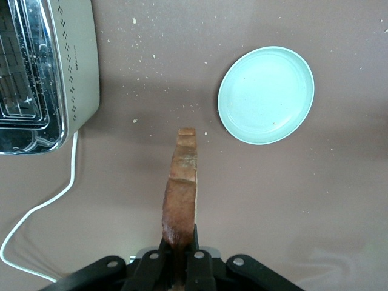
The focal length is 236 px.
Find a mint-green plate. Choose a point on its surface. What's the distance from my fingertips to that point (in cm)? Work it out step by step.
Where the fingertips would meet: pixel (181, 236), depth ~ 16.4 cm
Mint-green plate: pixel (267, 94), depth ~ 48.7 cm
Ahead = object depth - fingertip depth = 48.7 - 16.4 = 32.3 cm
Right of the fingertips ~ 15.8 cm
Down from the fingertips ~ -17.3 cm
Straight-line distance = sqrt(ahead**2 + right**2 + down**2) = sqrt(32.3**2 + 15.8**2 + (-17.3)**2) = 39.9 cm
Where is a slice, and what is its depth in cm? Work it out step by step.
Position in the image: (181, 190)
Opposite edges: (165, 188), (196, 190)
Size in pixels = sqrt((196 - 165)**2 + (190 - 188)**2) = 31 px
Real size ~ 1.8 cm
Distance = focal length * real size / size in pixels = 236 * 1.8 / 31 = 13.7 cm
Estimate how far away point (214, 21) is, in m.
0.422
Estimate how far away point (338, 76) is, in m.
0.489
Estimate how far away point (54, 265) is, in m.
0.635
